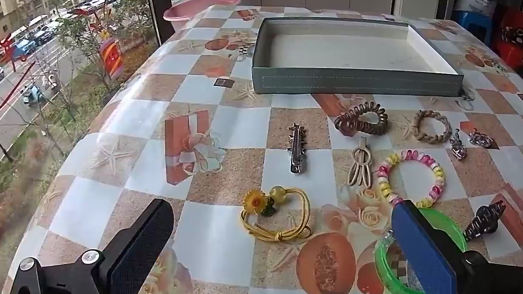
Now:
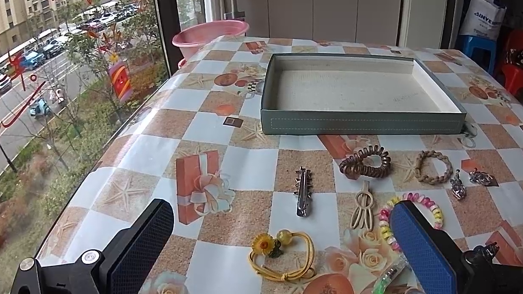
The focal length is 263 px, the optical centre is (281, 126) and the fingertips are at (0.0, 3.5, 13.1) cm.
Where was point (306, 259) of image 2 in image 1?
[301, 218]
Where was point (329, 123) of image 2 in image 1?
[323, 81]
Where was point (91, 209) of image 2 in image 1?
[78, 176]
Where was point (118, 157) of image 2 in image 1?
[106, 123]
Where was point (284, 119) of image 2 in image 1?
[276, 77]
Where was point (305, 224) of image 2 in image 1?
[300, 180]
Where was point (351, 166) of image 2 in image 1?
[346, 122]
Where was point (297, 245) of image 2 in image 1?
[292, 202]
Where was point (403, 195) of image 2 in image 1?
[402, 153]
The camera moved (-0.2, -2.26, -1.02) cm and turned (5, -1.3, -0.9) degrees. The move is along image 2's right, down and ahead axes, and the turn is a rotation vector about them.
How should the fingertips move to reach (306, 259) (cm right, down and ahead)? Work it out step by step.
In image 1: (301, 218)
Lens distortion: too large to triangulate
Depth ≈ 18.7 cm
Right of the camera ≈ 1.9 cm
Down from the camera ≈ 10.5 cm
From the fingertips = (right, down, depth) - fingertips = (1.9, 10.5, 18.7) - (0.0, 3.5, 13.1) = (1.9, 7.0, 5.6) cm
Between the fingers? no
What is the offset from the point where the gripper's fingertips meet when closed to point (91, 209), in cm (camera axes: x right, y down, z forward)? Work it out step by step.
In image 1: (78, 176)
Lens distortion: too large to triangulate
Depth ≈ 21.5 cm
Right of the camera ≈ -20.2 cm
Down from the camera ≈ 8.9 cm
From the fingertips = (right, down, depth) - fingertips = (-20.2, 8.9, 21.5) - (0.0, 3.5, 13.1) = (-20.2, 5.4, 8.4) cm
Between the fingers? no
